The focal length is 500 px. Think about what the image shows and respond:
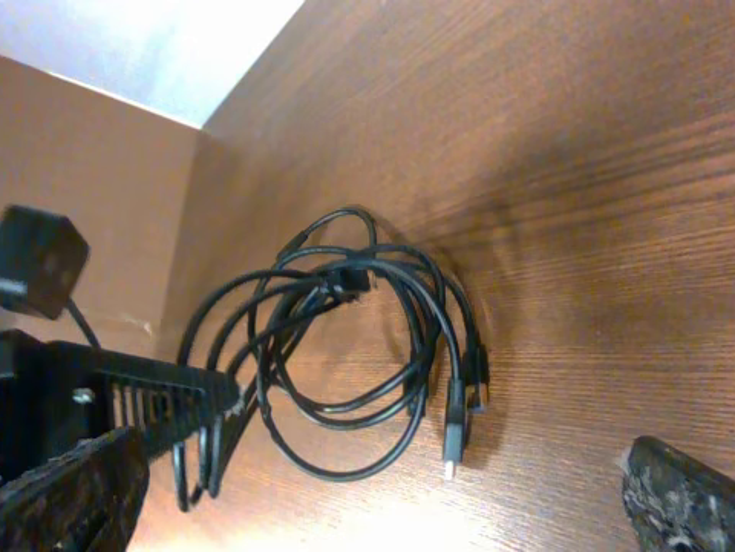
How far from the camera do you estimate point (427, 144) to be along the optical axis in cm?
36.3

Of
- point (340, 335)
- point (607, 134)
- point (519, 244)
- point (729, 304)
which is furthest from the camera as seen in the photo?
point (340, 335)

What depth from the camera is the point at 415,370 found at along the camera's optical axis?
29.6 centimetres

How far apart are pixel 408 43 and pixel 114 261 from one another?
0.74 metres

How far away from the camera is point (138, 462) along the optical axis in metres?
0.09

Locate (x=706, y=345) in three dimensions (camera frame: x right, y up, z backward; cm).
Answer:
(12.9, -2.6, -18.1)

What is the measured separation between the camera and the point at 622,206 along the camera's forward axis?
0.732 feet

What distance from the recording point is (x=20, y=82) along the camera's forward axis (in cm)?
89.3

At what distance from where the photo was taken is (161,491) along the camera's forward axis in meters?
0.70

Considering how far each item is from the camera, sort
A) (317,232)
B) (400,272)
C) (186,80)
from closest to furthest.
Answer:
(400,272) < (317,232) < (186,80)

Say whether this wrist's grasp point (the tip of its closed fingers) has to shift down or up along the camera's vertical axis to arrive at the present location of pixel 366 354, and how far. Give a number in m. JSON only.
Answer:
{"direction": "down", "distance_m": 0.024}

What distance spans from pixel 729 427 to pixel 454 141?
0.23m

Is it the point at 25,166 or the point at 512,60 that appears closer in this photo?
the point at 512,60

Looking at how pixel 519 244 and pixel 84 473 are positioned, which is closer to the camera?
pixel 84 473

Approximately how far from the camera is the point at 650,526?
0.09 m

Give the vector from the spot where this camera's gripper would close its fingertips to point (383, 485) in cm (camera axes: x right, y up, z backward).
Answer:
(0.6, -10.0, -22.4)

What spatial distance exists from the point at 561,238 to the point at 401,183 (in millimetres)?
159

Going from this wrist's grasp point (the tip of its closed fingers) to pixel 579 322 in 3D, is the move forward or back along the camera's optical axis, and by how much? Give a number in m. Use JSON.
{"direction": "forward", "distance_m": 0.133}

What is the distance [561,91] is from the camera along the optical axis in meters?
0.27

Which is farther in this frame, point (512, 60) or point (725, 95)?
point (512, 60)

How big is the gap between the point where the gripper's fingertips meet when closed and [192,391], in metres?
0.16

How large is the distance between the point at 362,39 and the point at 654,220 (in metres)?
0.38

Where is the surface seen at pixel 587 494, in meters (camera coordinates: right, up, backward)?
(0.094, -0.093, -0.207)

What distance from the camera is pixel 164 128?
101.8cm

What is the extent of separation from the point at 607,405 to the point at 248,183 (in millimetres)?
582

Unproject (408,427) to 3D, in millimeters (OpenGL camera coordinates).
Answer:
(24, -90, -295)

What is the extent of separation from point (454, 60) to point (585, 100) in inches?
5.32
